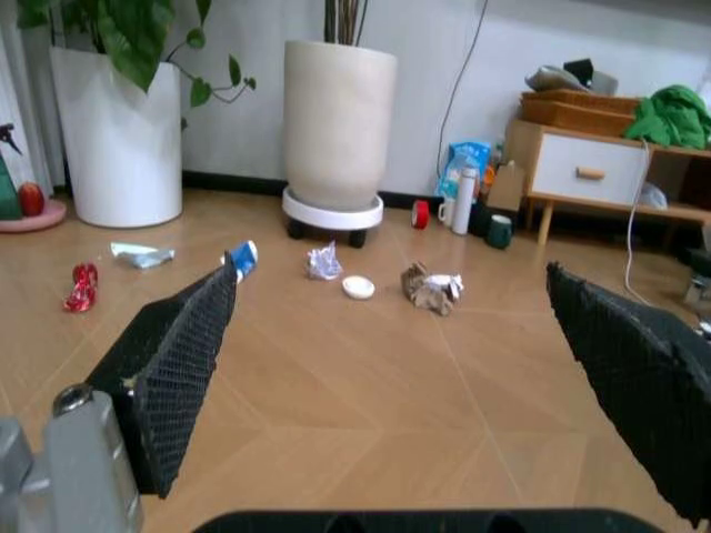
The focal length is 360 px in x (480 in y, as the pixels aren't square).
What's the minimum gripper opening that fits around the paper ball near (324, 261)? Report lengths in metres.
around 0.094 metres
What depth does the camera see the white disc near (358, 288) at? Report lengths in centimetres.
around 104.1 centimetres
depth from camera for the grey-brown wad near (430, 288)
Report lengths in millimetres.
around 1026 millimetres
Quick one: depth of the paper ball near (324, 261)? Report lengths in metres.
around 1.082 metres
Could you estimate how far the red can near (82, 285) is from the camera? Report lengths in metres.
around 0.831 metres
